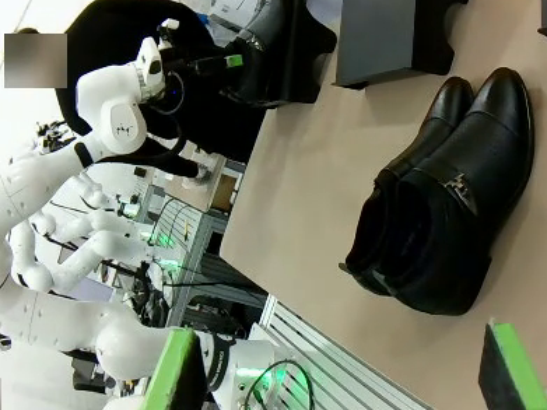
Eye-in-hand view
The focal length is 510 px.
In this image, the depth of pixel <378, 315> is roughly 613 mm.
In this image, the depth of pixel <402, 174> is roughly 518 mm.
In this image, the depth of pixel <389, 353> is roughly 569 mm.
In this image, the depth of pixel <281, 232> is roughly 955 mm.
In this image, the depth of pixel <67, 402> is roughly 4150 mm.
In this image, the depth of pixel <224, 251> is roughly 1226 mm.
